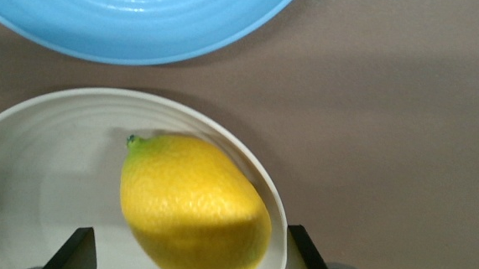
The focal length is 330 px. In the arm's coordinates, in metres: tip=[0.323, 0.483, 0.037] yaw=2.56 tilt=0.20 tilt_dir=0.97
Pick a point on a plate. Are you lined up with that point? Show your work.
Plate: at (35, 178)
Going straight down, the gripper lands at: (192, 230)
Offset right in the image ≈ -0.094 m
Offset up in the image ≈ 0.012 m
Image right, in the arm's axes = (cos(yaw), sin(yaw)) = (cos(2.56), sin(2.56)) = (-0.836, 0.549)
Image up, in the arm's axes = (-sin(yaw), cos(yaw)) = (-0.549, -0.836)
Move = offset right · image right + offset up · image up = -0.094 · (-0.836, 0.549) + 0.012 · (-0.549, -0.836) = (0.072, -0.062) m
Goal = tip + move = (0.323, 0.483) + (0.072, -0.062) = (0.395, 0.421) m
Length of the move = √(0.072² + (-0.062)²) = 0.095 m
Lined up (within 0.02 m)? 0.095 ≥ 0.02, so no
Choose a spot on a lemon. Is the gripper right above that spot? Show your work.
Lemon: at (195, 214)
Going straight down, the gripper lands at: (192, 230)
Offset right in the image ≈ 0.003 m
Offset up in the image ≈ 0.021 m
Image right, in the arm's axes = (cos(yaw), sin(yaw)) = (cos(2.56), sin(2.56)) = (-0.836, 0.549)
Image up, in the arm's axes = (-sin(yaw), cos(yaw)) = (-0.549, -0.836)
Move = offset right · image right + offset up · image up = 0.003 · (-0.836, 0.549) + 0.021 · (-0.549, -0.836) = (-0.014, -0.016) m
Goal = tip + move = (0.323, 0.483) + (-0.014, -0.016) = (0.309, 0.467) m
Length of the move = √((-0.014)² + (-0.016)²) = 0.021 m
Lined up (within 0.02 m)? 0.021 ≥ 0.02, so no
